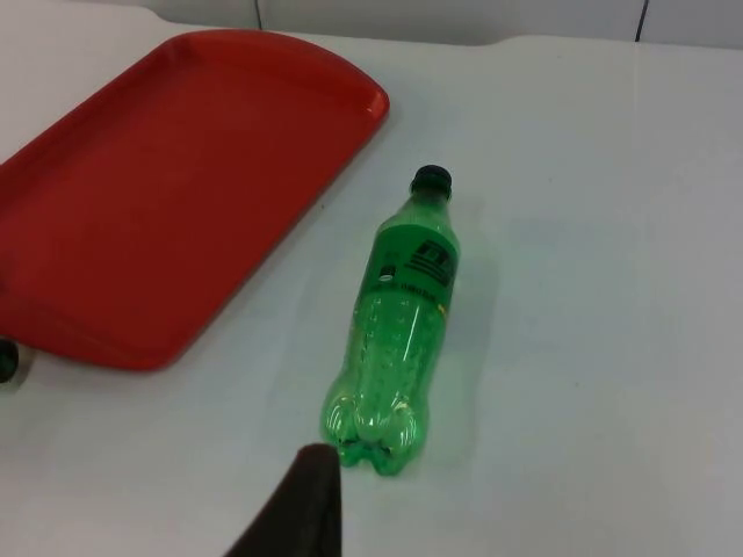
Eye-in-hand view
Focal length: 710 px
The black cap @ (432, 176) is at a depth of 53.1 cm.
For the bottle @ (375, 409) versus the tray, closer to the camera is the bottle.
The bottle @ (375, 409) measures 5.7 cm across.
